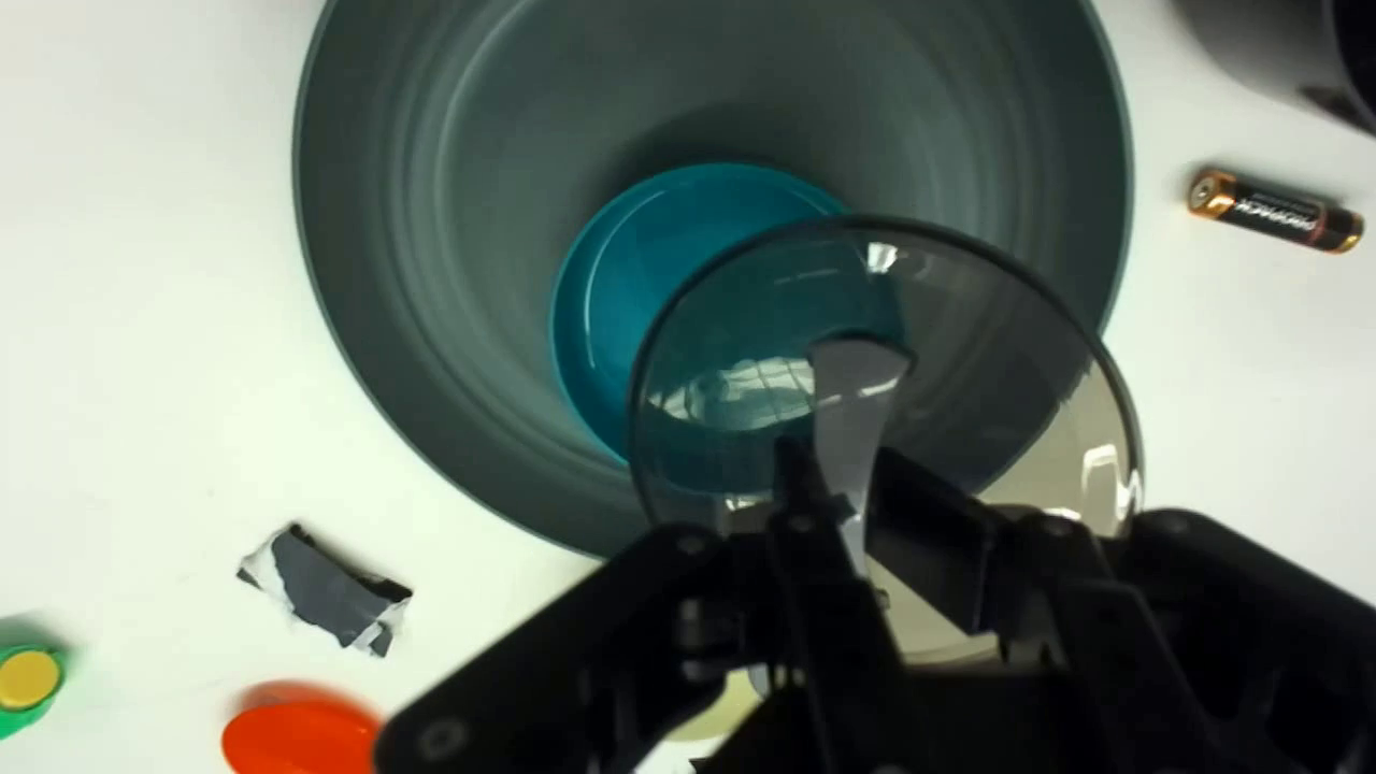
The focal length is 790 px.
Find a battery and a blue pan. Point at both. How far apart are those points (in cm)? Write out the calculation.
Battery: at (1278, 211), depth ≈ 23.5 cm
Blue pan: at (633, 269), depth ≈ 27.1 cm
Gap in the image plane ≈ 19.5 cm
Depth gap = 27.1 - 23.5 = 3.6 cm
Total distance = √(gap in the image plane² + depth gap²) = √(19.5² + 3.6²) = 19.8 cm
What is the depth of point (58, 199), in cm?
28.6
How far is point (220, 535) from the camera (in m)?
0.366
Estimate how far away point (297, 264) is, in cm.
29.1
